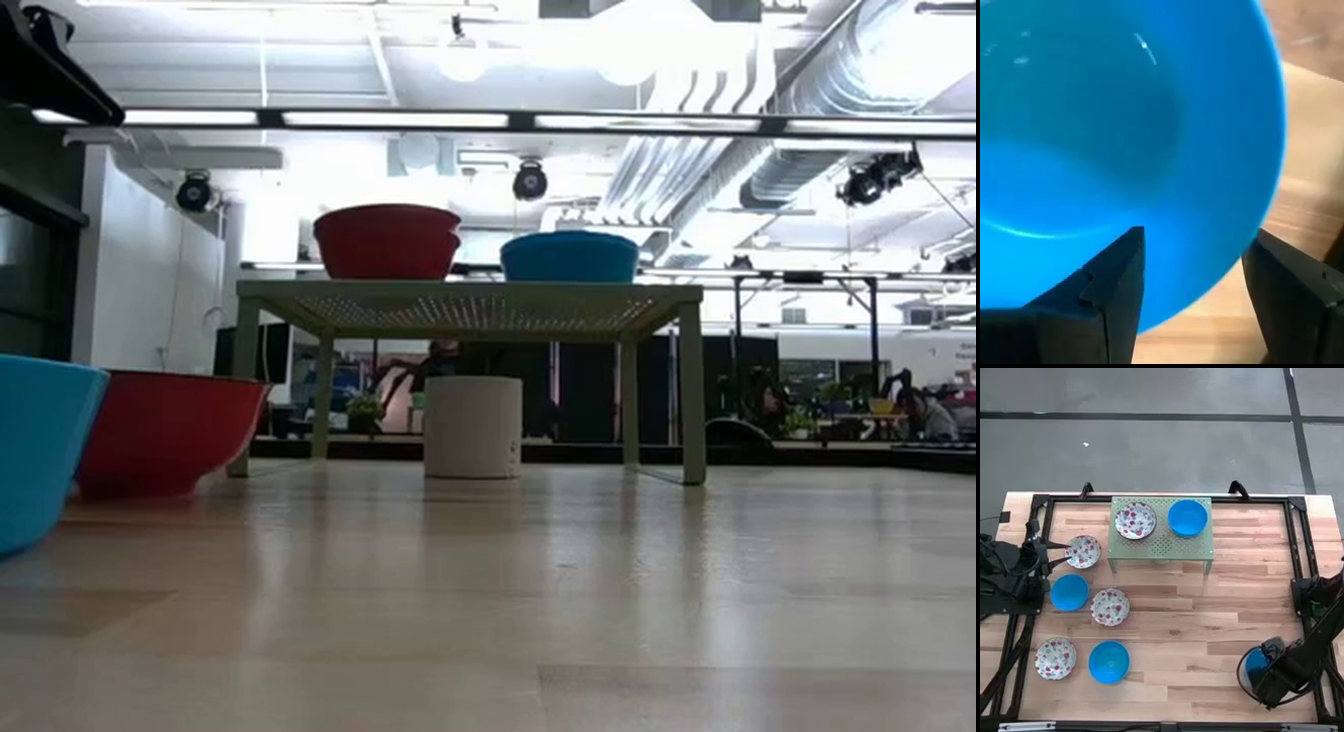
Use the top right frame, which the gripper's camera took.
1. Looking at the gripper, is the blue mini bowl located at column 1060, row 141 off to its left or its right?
left
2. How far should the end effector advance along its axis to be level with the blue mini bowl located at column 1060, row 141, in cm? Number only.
3.6
